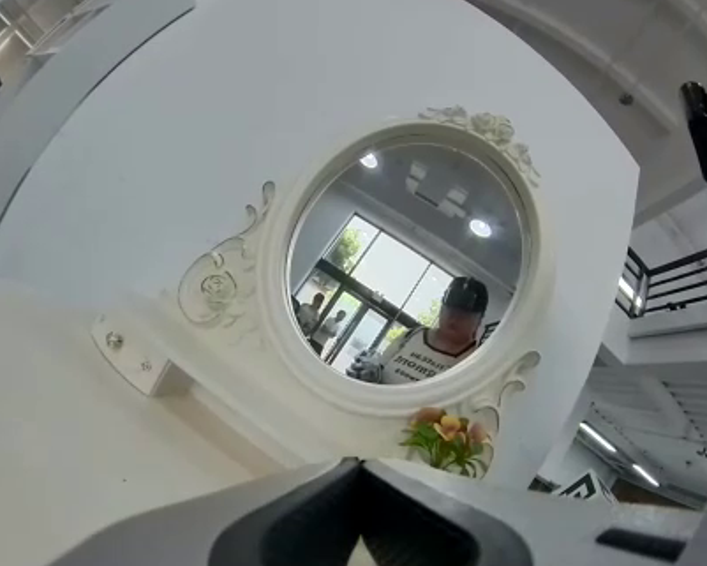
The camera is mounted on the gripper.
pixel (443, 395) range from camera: 0.394 m
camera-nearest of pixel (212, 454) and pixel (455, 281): pixel (212, 454)
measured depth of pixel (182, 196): 0.523 m
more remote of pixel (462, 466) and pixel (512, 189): pixel (512, 189)
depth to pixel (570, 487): 0.190 m
